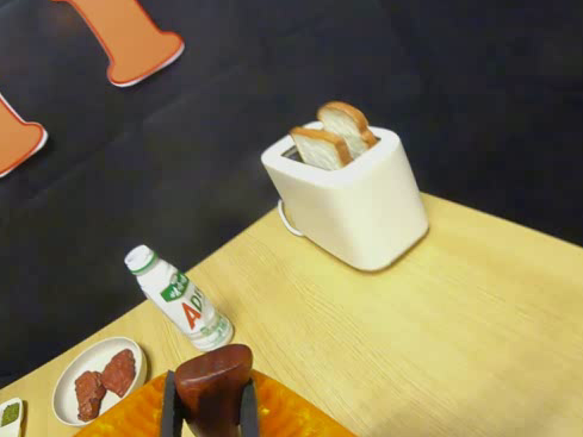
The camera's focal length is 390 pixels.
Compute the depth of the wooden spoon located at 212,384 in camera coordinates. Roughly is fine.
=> around 12cm
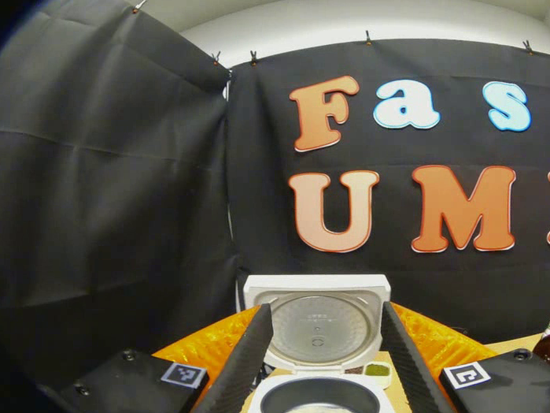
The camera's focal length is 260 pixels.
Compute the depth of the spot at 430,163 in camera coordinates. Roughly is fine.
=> around 73cm
